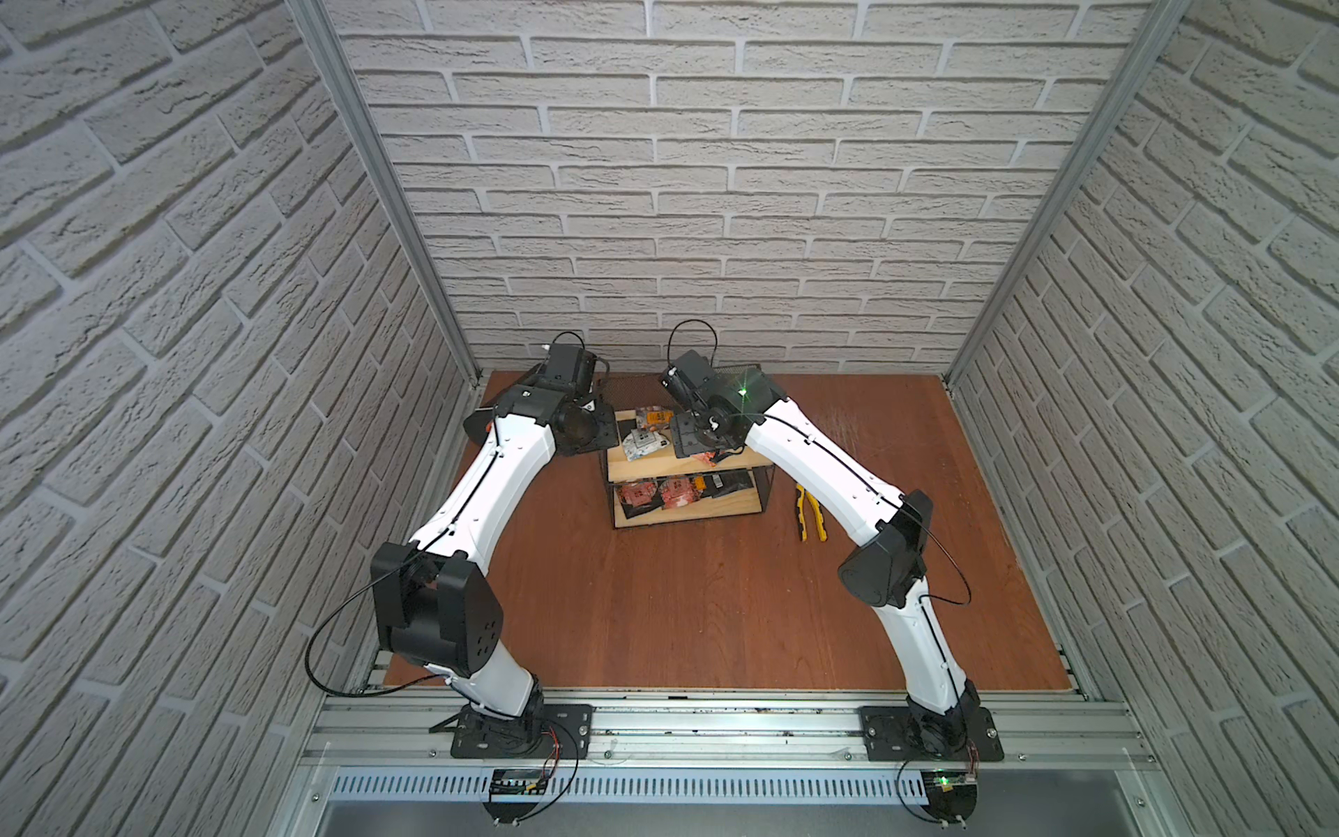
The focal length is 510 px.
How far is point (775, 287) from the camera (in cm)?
108.5
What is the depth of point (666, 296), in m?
1.10
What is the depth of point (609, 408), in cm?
76.4
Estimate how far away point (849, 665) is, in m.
0.82
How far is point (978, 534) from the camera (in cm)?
97.2
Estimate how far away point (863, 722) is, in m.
0.76
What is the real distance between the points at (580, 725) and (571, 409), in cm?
49.2
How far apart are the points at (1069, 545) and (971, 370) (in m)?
0.46
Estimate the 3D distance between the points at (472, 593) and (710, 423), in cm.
30.2
